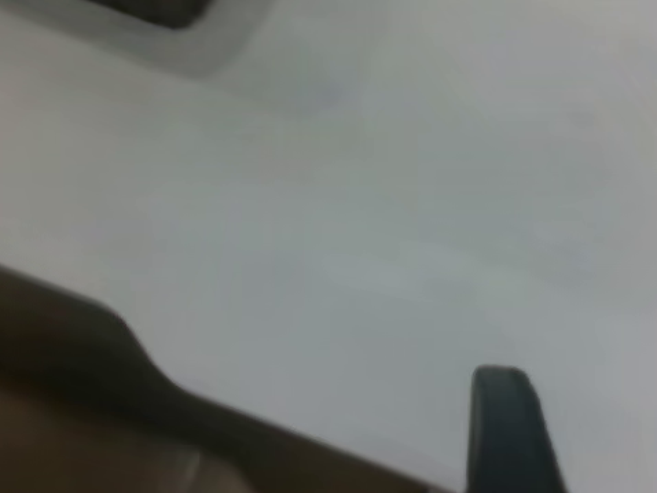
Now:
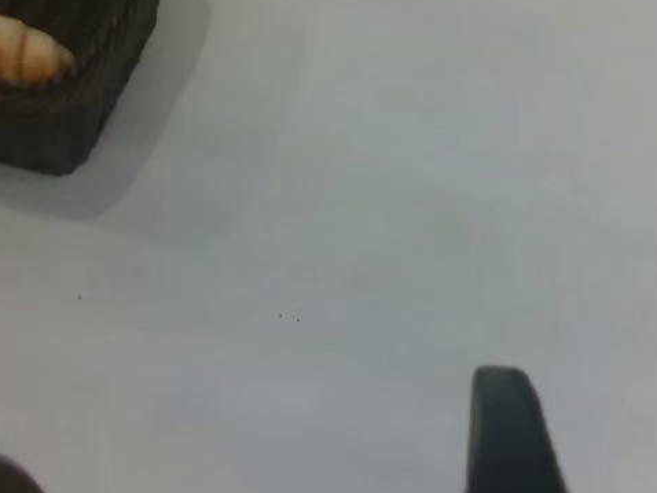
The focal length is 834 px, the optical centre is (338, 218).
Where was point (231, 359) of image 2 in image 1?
[334, 239]
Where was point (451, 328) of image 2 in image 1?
[567, 233]
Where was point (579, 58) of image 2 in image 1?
out of view
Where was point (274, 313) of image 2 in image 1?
[382, 197]
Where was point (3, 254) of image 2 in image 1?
[118, 107]
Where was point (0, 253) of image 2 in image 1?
[115, 106]
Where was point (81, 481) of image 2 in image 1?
[181, 341]
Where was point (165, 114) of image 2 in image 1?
out of view
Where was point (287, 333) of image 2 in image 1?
[394, 219]
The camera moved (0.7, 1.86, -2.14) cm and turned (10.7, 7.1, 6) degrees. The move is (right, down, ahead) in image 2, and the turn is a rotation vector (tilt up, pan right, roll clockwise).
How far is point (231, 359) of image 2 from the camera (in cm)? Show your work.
In image 1: (334, 239)
Lens distortion: small
Corrected for the turn = (334, 239) rotated by (-10.7, -7.1, -6) degrees = (239, 404)
Disparity in y = 404 - 359 = 45 px
Pixels from centre = 404 - 218 = 186 px
Depth = (focal length * move down - pixels from centre * move ahead) / disparity = (834 * 1.86 - 186 * (-2.14)) / 45 = (1551.24 - (-398.04)) / 45 = 1949.28 / 45 = 43.3 cm
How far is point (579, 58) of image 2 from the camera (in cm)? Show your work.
In image 1: out of view, so can't triangulate
Depth by eye ~ 57.2 cm
